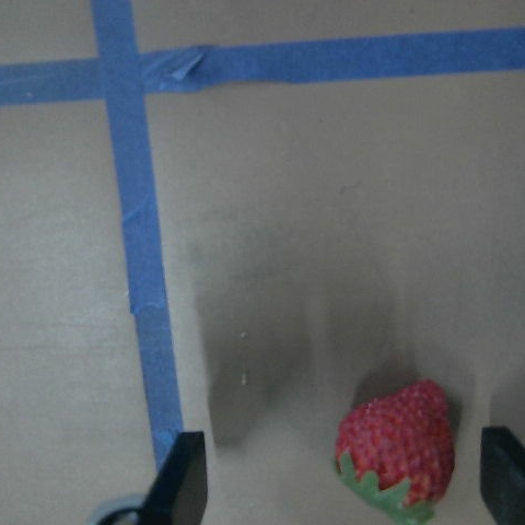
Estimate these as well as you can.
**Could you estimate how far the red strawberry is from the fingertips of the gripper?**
3.5 centimetres

